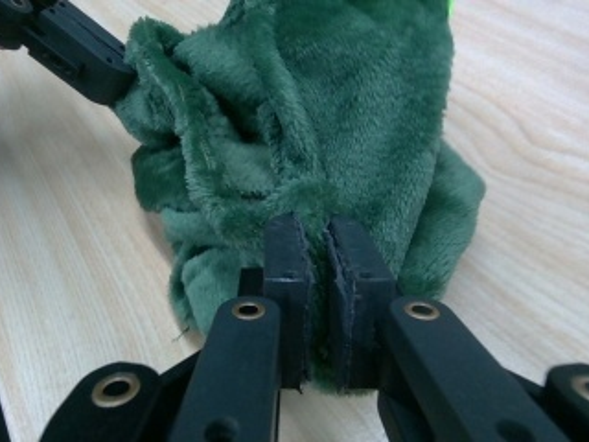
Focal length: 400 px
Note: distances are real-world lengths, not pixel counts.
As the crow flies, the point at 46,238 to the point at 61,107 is 10.9 centimetres.
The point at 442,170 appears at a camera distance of 14.2 centimetres.
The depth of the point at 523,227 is 16.8 centimetres.
